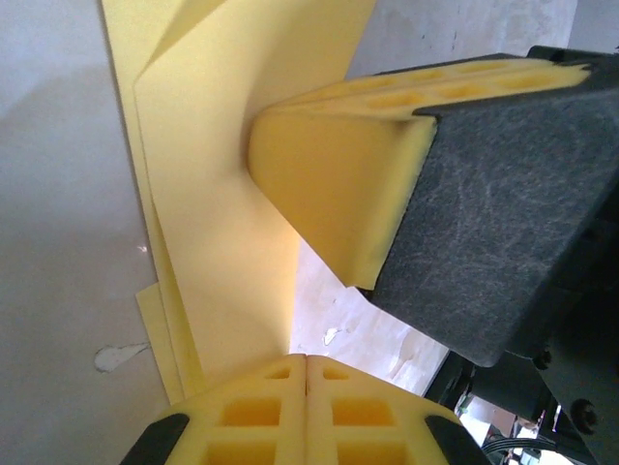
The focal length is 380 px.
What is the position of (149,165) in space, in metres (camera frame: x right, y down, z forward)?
(-0.028, -0.013, 0.069)

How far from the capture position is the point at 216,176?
0.081 metres

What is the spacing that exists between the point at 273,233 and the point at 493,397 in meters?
0.306

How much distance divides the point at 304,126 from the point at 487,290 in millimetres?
45

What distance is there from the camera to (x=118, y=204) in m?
0.066

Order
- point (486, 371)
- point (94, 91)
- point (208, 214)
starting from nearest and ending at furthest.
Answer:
1. point (94, 91)
2. point (208, 214)
3. point (486, 371)

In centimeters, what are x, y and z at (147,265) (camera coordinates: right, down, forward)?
(-3.0, 0.6, 7.4)

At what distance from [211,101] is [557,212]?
65 mm

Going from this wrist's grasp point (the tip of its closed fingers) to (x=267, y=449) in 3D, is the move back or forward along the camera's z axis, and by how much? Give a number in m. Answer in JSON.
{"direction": "back", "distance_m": 0.035}

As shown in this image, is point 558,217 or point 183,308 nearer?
point 558,217

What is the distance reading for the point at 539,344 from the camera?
0.082 metres

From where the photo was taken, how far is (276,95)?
0.286 ft

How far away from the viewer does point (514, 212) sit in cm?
6.2

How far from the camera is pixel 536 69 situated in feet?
0.239

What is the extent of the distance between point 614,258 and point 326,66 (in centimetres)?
7.4

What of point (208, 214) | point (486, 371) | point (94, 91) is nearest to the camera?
point (94, 91)

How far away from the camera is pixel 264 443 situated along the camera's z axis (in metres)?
0.059

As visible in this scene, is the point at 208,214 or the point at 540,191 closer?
the point at 540,191

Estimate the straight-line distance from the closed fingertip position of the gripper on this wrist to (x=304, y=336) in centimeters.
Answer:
3.2

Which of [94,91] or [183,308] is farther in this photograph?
[183,308]

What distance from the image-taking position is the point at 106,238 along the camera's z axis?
66mm

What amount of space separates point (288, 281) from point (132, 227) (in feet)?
0.169

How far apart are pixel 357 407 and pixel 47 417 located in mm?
55

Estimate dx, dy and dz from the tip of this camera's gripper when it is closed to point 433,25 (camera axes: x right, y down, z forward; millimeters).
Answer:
(48, -113, 48)

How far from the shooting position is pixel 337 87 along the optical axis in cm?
9.1

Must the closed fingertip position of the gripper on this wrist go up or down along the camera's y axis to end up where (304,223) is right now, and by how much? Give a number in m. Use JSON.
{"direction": "up", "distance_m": 0.037}

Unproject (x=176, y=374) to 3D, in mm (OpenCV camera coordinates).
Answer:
(-29, 32, 87)
